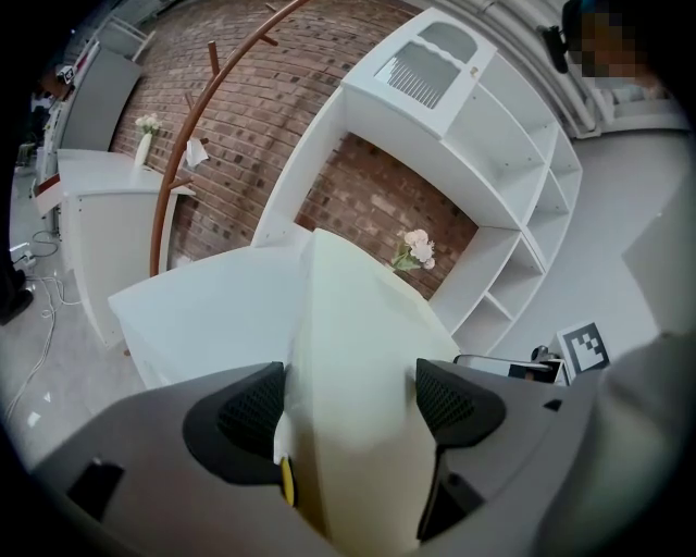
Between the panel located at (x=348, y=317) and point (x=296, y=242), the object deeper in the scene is point (x=296, y=242).
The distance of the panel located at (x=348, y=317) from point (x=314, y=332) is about 0.027 m.
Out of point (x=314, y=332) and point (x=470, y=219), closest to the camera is point (x=314, y=332).
